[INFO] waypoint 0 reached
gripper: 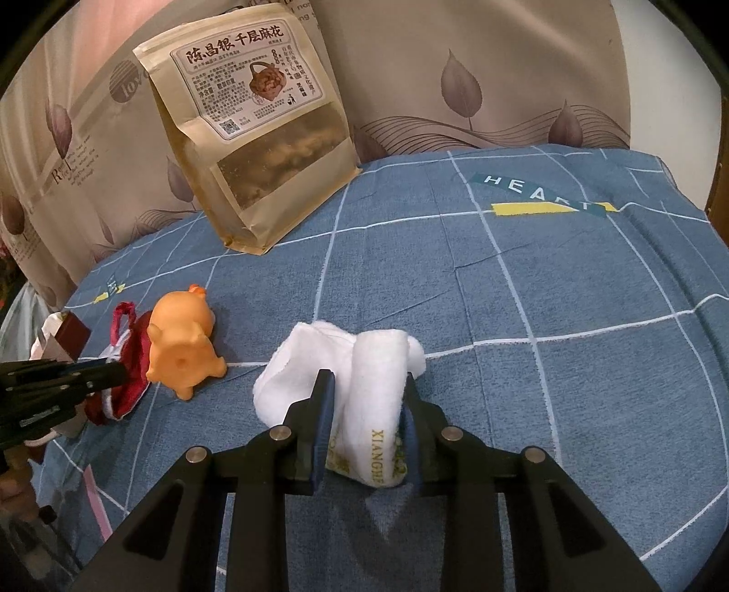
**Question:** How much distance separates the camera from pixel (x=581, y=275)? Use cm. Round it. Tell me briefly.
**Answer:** 14 cm from the camera.

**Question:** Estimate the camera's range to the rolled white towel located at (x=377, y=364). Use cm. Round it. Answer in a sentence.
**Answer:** That's 10 cm.

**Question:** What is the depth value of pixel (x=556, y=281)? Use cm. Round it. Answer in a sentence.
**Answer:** That's 14 cm.

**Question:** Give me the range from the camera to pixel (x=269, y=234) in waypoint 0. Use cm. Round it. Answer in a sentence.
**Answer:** Its depth is about 24 cm.

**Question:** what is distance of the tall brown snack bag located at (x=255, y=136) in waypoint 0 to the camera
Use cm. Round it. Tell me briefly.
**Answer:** 19 cm or so.

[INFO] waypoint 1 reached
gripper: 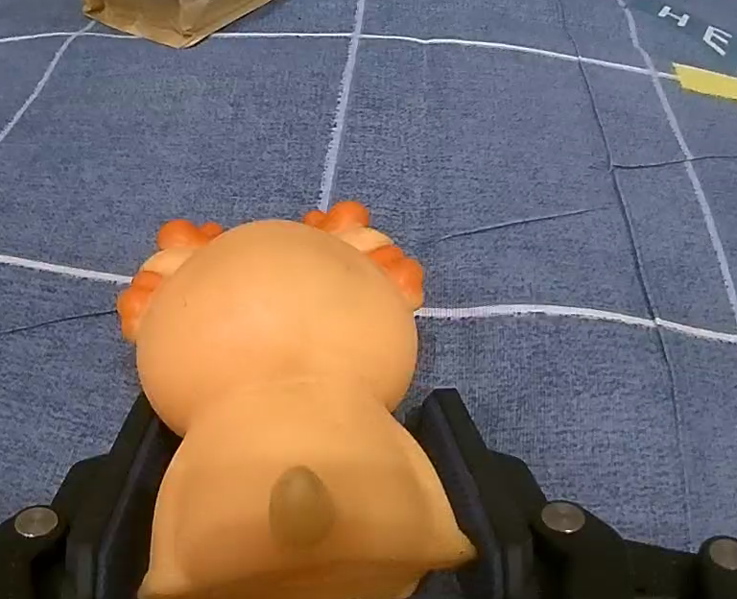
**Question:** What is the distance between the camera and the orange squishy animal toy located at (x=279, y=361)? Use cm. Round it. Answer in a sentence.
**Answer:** That's 9 cm.

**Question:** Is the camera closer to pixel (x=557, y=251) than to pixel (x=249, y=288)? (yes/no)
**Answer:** No

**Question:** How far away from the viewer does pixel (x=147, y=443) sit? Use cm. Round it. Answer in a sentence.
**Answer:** It's about 9 cm away.

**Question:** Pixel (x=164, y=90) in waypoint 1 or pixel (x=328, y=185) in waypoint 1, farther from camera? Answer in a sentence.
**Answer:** Pixel (x=164, y=90) in waypoint 1 is the farther one.

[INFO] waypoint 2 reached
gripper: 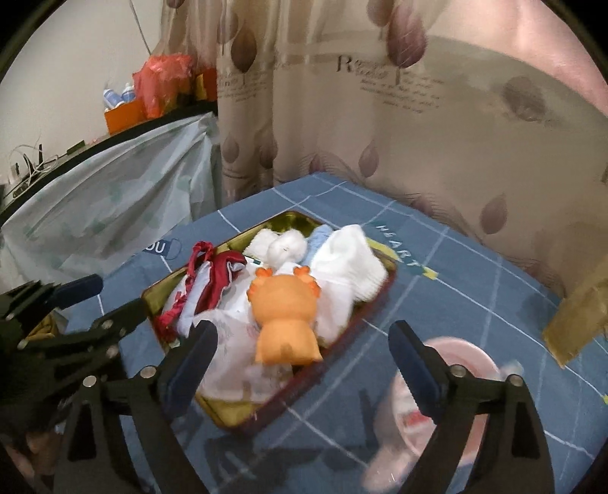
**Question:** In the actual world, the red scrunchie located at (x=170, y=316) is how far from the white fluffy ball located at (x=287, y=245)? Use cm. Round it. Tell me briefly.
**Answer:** Roughly 14 cm.

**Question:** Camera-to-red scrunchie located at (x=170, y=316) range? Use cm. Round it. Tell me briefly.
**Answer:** Close to 20 cm.

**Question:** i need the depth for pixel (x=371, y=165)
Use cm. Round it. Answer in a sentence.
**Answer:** The depth is 46 cm.

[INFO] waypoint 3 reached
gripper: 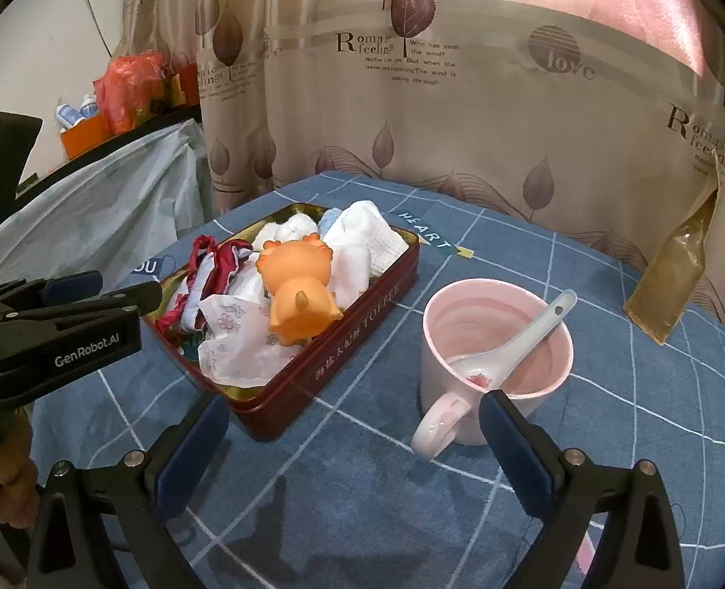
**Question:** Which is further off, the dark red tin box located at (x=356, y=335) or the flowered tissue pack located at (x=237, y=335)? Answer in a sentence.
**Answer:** The dark red tin box is further.

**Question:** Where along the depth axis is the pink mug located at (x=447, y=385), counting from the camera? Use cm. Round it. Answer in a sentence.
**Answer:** The pink mug located at (x=447, y=385) sits about 15 cm away.

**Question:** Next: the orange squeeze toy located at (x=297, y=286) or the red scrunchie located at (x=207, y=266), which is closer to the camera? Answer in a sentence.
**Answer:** The closer one is the orange squeeze toy.

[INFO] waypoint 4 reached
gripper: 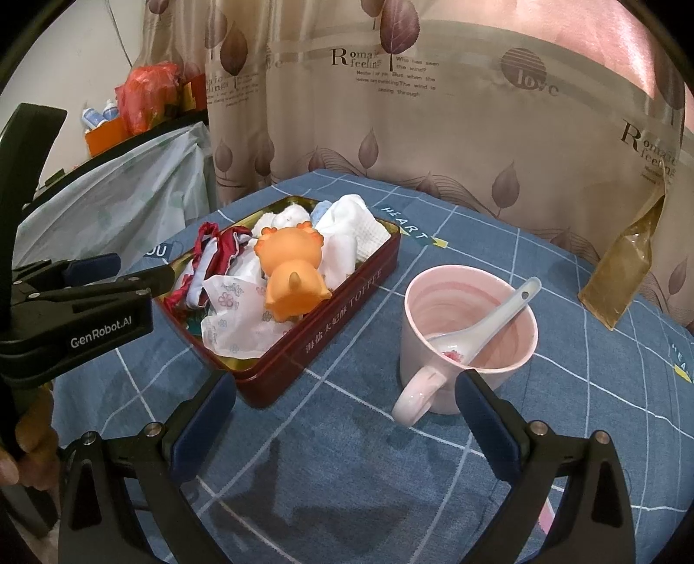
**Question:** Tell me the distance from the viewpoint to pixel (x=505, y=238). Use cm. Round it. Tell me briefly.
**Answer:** Approximately 37 cm.

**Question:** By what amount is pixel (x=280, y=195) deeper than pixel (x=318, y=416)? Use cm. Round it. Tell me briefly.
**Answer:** Around 28 cm deeper.

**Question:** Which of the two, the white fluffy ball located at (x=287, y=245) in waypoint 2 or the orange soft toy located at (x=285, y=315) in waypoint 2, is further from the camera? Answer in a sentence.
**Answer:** That's the white fluffy ball.

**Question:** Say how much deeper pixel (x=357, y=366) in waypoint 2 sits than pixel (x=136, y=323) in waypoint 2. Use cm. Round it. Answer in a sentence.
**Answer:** Pixel (x=357, y=366) in waypoint 2 sits 8 cm further back.

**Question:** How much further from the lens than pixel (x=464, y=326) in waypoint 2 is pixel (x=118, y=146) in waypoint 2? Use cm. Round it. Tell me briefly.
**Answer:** 23 cm behind.

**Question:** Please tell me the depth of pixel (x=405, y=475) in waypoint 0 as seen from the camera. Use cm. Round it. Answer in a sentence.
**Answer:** Its depth is about 10 cm.

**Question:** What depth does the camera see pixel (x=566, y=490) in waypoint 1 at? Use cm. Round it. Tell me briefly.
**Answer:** Approximately 12 cm.

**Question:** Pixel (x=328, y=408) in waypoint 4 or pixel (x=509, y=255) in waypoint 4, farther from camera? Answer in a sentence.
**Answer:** It's pixel (x=509, y=255) in waypoint 4.

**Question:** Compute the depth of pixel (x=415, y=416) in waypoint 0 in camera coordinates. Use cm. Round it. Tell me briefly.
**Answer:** Roughly 9 cm from the viewpoint.

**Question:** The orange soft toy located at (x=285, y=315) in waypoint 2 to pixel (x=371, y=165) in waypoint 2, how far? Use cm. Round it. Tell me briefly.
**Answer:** About 41 cm, straight-line.

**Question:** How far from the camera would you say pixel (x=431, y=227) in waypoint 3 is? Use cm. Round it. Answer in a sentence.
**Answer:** It's roughly 41 cm from the lens.

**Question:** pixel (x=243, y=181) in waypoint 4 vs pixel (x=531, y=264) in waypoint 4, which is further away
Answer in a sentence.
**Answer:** Pixel (x=243, y=181) in waypoint 4 sits farther back.

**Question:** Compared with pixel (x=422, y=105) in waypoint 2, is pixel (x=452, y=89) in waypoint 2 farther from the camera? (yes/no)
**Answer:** No

